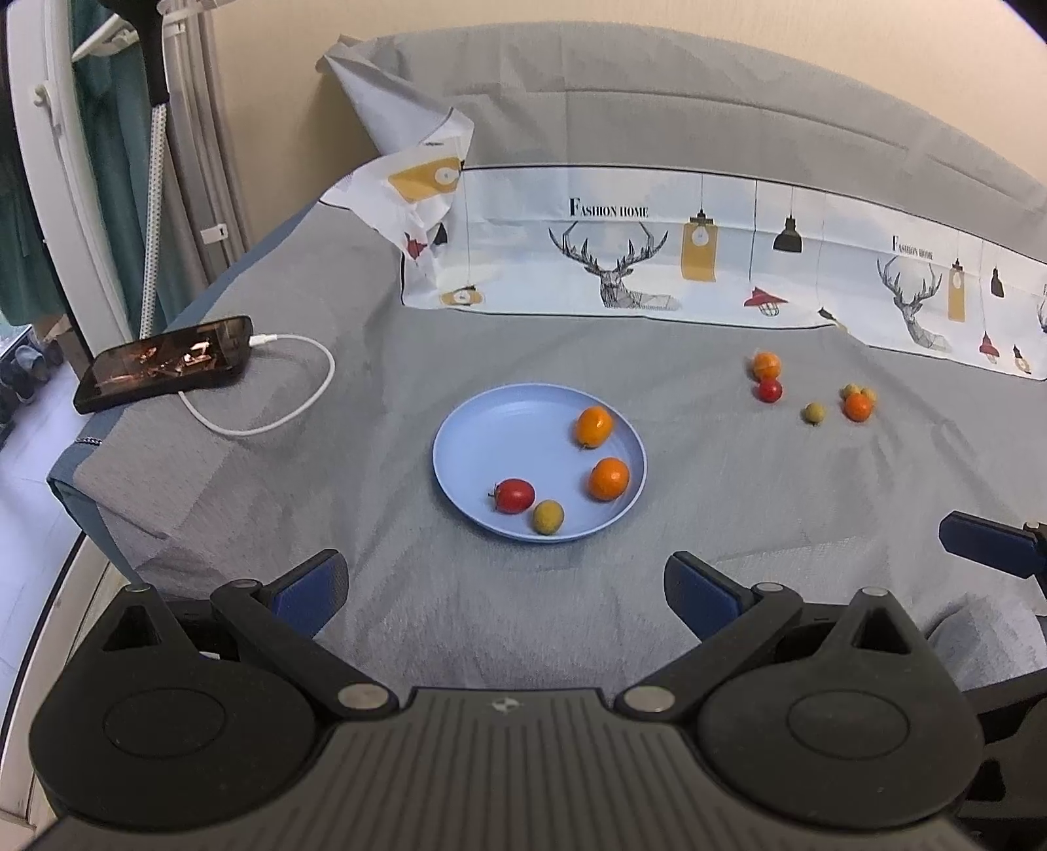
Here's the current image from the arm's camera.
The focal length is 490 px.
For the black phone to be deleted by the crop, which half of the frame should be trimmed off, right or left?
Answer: left
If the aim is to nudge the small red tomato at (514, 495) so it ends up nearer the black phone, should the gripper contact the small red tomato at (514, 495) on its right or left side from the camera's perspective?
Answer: right
